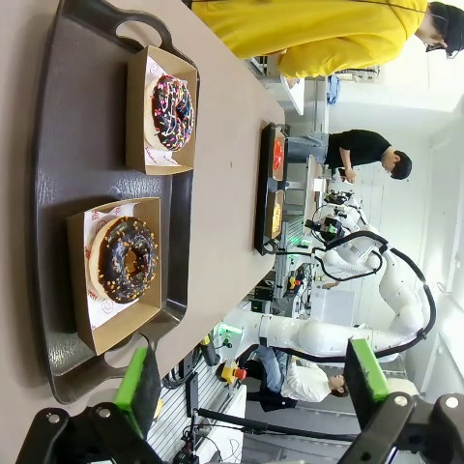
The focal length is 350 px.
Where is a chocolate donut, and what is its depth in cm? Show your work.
Location: (121, 279)
Edge pixels: (123, 217), (123, 303)
Size in the image = 303 − 217 = 86 px
Physical size ≈ 9.0 cm
Distance = focal length × physical size ÷ size in the image = 350 × 9.0 ÷ 86 = 36.6 cm
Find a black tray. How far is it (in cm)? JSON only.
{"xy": [80, 173], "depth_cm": 31.1}
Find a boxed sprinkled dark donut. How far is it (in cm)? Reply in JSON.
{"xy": [162, 81], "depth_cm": 37.7}
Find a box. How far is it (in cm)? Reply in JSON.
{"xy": [128, 319], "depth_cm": 38.3}
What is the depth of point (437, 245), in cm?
430.3
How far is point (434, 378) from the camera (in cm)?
373.9
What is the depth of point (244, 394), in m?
1.490
